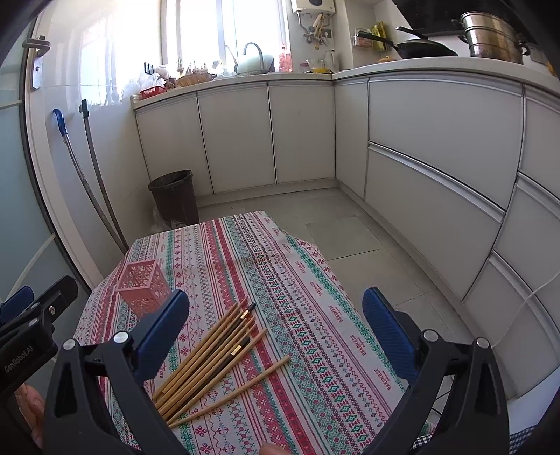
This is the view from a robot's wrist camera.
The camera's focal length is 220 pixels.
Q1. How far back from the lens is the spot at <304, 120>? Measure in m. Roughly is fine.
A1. 1.15 metres.

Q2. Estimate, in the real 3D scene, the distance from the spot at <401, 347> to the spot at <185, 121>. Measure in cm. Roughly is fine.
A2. I get 131 centimetres.

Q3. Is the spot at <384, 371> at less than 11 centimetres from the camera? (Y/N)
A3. N

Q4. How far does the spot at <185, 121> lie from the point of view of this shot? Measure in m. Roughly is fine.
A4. 1.04 metres or so.

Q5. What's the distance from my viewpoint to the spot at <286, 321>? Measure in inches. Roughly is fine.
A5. Somewhere near 14 inches.

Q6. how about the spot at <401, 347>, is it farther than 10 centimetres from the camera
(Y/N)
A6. N

